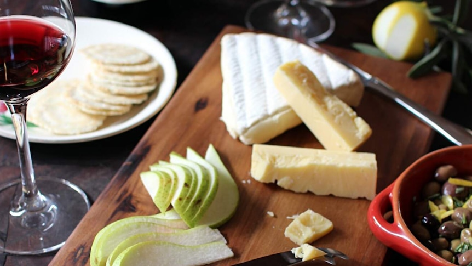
farther from camera: the stack of cracker near (96, 90) or the sliced pear near (222, 194)?
Options: the stack of cracker | the sliced pear
the stack of cracker
How far is the cheese crumb near (308, 227) from me, looking through this camera?
Options: 7.2cm | 14.7cm | 60.6cm | 29.8cm
60.6cm
the camera and the round cracker near (60, 112) less than 170cm apart?
Options: No | Yes
Yes
Identify whichever of point (471, 95) and point (267, 224) lies farther from the camera.
Options: point (471, 95) | point (267, 224)
point (471, 95)
Could you estimate how far the brie wedge is from the camera?
Options: 139.7cm | 69.8cm | 279.7cm | 34.8cm
69.8cm
